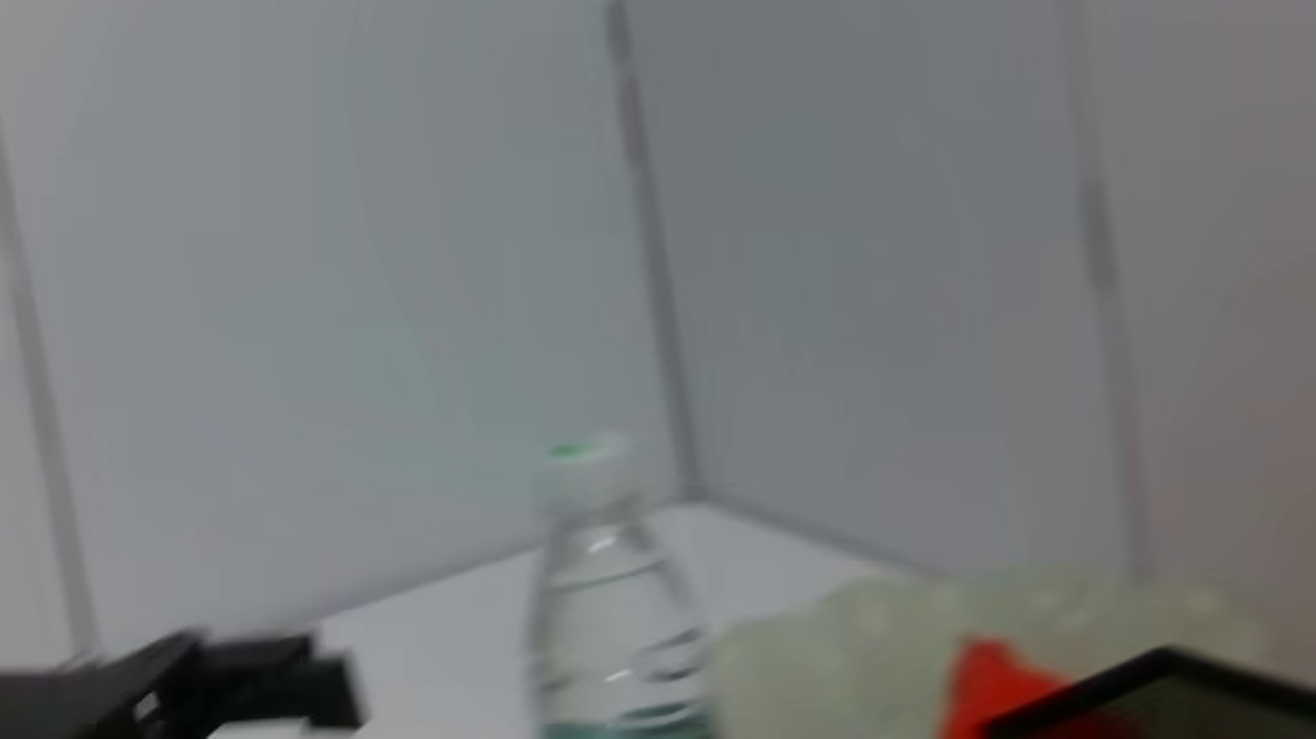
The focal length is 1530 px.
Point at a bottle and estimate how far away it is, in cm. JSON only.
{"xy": [618, 638], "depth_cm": 48.5}
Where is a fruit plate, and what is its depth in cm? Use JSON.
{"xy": [834, 689], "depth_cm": 63.9}
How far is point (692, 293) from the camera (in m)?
1.01
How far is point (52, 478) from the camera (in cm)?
89.7
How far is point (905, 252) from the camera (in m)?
0.80
